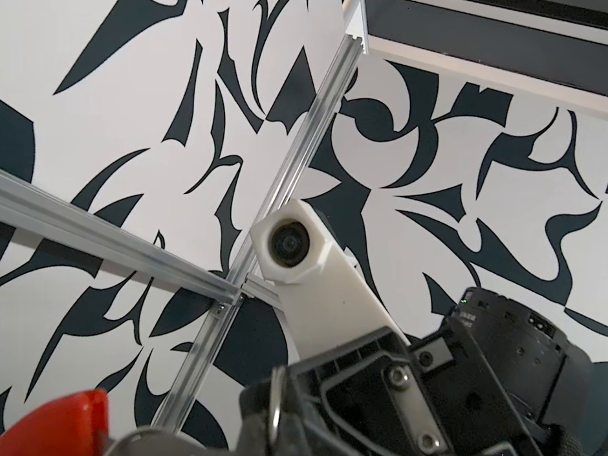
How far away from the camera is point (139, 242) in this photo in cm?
46.2

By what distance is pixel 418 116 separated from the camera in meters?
0.81

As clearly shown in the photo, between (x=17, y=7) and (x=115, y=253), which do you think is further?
(x=115, y=253)

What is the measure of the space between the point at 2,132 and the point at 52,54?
69 mm

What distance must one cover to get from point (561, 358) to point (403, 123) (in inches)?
24.93

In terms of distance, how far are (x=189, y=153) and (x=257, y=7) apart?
0.20m

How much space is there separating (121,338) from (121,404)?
12.0cm

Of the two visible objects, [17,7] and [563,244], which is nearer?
[17,7]

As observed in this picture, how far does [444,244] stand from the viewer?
74.7cm

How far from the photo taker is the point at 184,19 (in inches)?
16.92

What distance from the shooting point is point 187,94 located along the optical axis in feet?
1.58

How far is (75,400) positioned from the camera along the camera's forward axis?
115mm

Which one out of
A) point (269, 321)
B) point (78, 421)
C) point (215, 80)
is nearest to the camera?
point (78, 421)

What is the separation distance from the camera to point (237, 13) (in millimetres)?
506

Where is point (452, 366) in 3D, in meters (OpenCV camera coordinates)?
(0.057, 0.050, 0.180)

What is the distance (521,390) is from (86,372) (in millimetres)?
484

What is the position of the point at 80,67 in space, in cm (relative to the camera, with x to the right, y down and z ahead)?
(-19.0, -12.8, 34.4)

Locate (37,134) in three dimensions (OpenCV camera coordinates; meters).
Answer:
(-0.220, -0.072, 0.334)

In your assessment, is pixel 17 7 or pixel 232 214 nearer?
pixel 17 7

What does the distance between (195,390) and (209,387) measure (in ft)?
0.09

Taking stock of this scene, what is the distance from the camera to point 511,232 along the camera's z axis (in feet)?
2.40

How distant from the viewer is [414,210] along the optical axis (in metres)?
0.77

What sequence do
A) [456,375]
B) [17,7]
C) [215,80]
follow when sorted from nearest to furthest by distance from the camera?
[456,375]
[17,7]
[215,80]
